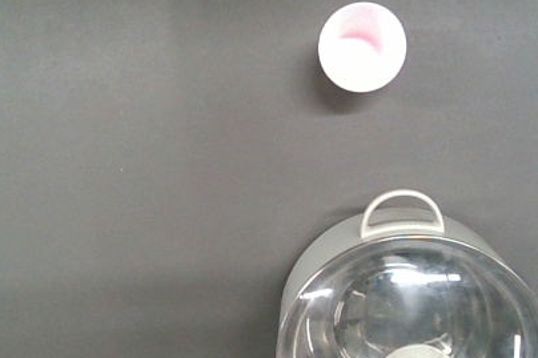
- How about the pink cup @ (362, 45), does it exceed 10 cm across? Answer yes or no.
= no
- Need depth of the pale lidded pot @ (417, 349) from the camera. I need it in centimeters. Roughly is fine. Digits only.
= 42
